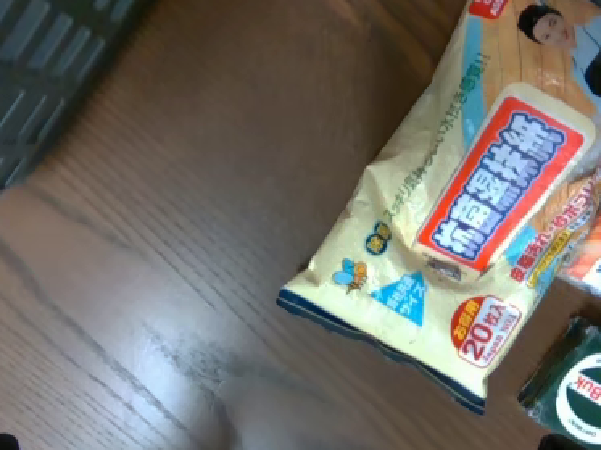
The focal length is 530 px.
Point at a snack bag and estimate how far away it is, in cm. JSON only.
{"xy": [555, 87], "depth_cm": 23.9}
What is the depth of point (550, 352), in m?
0.310
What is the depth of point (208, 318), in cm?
32.7
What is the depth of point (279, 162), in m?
0.307
